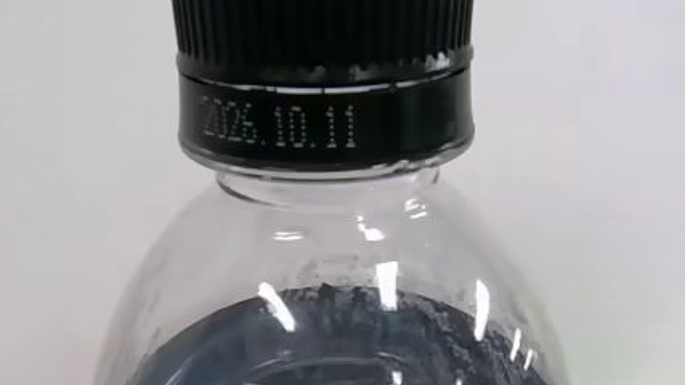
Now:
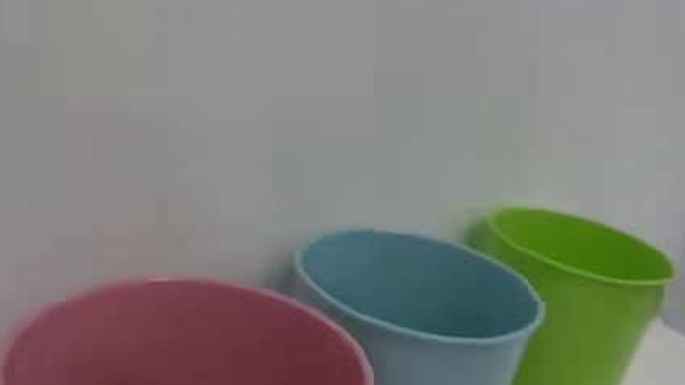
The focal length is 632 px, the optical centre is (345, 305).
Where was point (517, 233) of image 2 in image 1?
out of view
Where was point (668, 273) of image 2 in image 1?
out of view
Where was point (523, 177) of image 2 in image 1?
[616, 378]
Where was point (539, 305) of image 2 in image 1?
out of view
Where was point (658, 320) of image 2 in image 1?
out of view
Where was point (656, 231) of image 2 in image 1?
out of view
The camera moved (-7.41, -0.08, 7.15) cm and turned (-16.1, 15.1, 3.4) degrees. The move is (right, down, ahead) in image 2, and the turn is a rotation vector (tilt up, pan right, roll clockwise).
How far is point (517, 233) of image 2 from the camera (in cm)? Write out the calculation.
Match in image 1: out of view, so can't triangulate
Depth by eye ≈ 60.2 cm
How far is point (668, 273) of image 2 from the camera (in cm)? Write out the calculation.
Match in image 1: out of view, so can't triangulate
Depth by eye ≈ 52.5 cm
